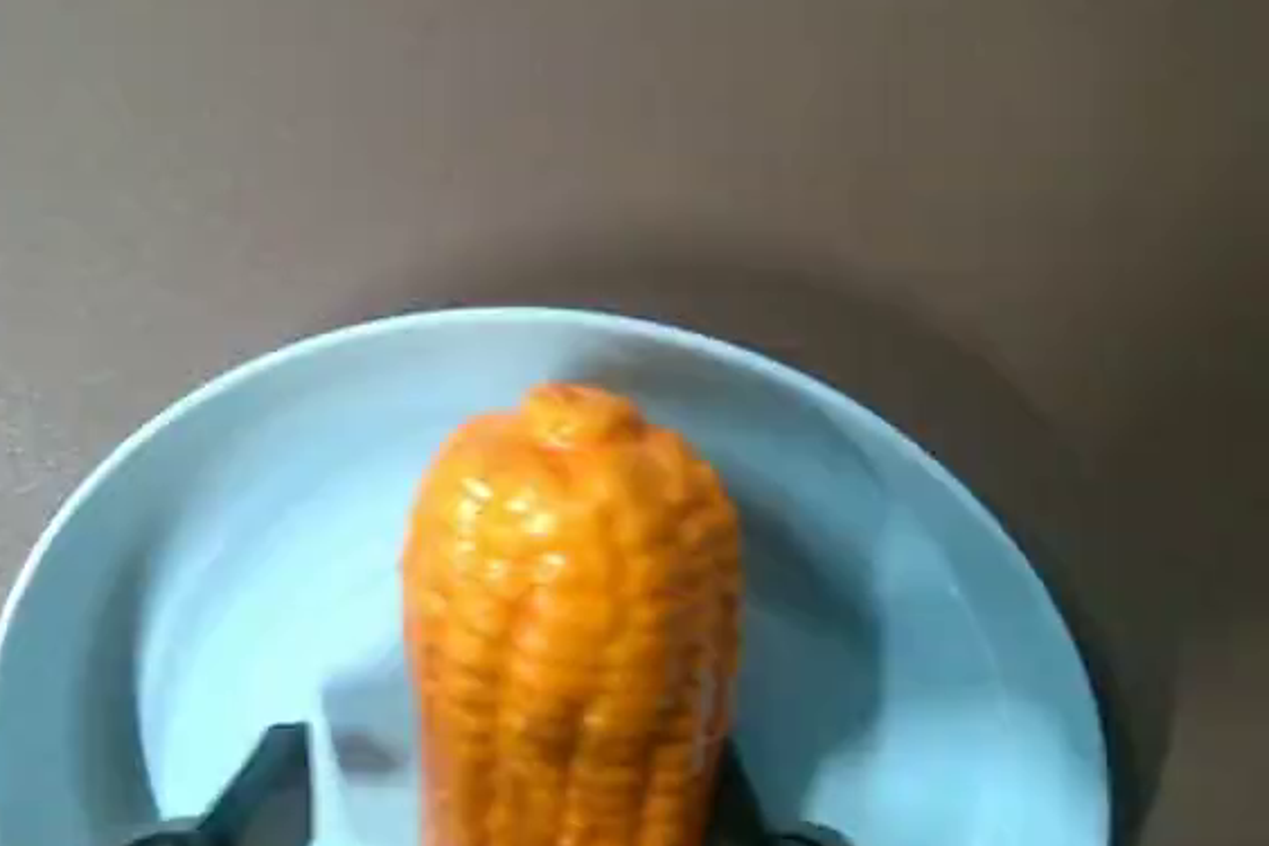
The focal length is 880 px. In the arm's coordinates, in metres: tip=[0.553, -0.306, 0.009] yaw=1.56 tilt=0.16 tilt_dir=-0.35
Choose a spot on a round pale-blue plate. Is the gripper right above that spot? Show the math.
Round pale-blue plate: at (907, 644)
Spot straight below the gripper: (502, 751)
Gap right in the picture ≈ 0.068 m
Gap up in the picture ≈ 0.025 m
Picture right, in the arm's axes = (cos(yaw), sin(yaw)) = (cos(1.56), sin(1.56)) = (0.011, 1.000)
Picture up, in the arm's axes = (-sin(yaw), cos(yaw)) = (-1.000, 0.011)
Move = gap right × picture right + gap up × picture up = 0.068 × (0.011, 1.000) + 0.025 × (-1.000, 0.011) = (-0.024, 0.068) m
Goal = tip + move = (0.553, -0.306) + (-0.024, 0.068) = (0.529, -0.238) m
Length of the move = √((-0.024)² + 0.068²) = 0.072 m
Lined up (within 0.02 m)? 0.072 ≥ 0.02, so no
